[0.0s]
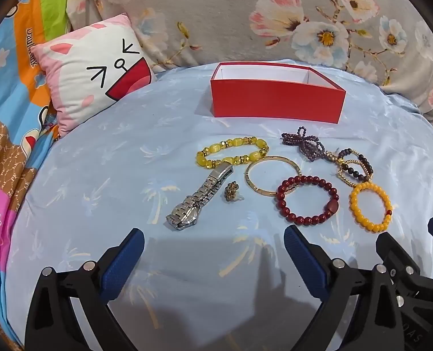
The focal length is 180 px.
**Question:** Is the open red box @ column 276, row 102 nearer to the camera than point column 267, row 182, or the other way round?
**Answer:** Point column 267, row 182.

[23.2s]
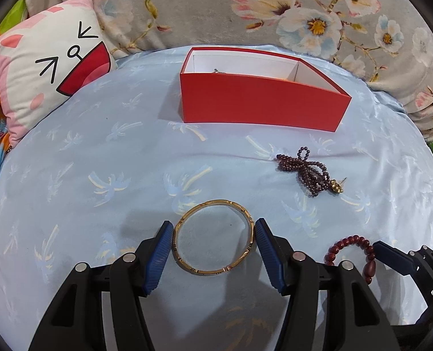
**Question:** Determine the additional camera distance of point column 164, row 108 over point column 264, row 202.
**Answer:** About 8.8 centimeters.

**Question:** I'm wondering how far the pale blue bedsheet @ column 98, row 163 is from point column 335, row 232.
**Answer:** About 25.1 centimeters.

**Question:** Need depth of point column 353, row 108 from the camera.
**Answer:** About 29.7 centimeters.

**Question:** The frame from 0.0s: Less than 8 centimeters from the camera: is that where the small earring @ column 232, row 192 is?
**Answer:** No.

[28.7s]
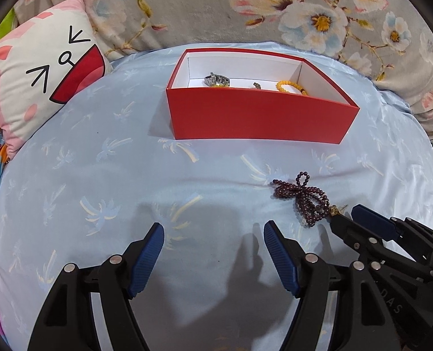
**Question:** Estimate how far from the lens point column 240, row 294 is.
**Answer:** About 10.7 centimeters.

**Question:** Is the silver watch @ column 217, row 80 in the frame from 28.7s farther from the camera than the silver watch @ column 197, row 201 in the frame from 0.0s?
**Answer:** Yes.

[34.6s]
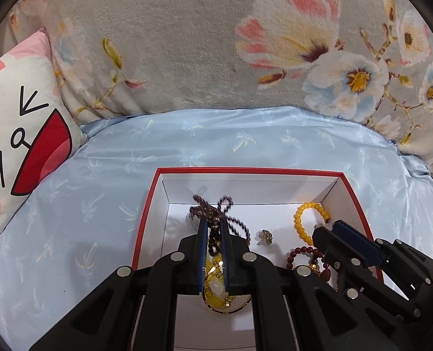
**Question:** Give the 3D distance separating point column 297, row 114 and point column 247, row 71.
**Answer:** About 14.7 centimeters.

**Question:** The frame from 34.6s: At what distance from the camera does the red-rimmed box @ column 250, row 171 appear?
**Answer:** About 18.7 centimeters.

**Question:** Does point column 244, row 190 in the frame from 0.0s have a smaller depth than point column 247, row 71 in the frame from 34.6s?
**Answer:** Yes.

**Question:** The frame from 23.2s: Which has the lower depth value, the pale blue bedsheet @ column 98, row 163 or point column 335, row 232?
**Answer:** Point column 335, row 232.

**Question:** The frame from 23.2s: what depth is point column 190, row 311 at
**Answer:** About 9.0 centimeters.

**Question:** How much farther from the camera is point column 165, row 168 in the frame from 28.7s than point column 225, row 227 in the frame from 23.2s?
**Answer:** 4.3 centimeters.

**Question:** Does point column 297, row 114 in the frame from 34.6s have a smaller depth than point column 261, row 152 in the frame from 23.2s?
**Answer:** No.

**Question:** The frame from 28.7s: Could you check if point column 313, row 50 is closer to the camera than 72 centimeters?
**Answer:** Yes.

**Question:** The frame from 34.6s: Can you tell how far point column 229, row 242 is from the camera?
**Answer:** About 9.0 centimeters.

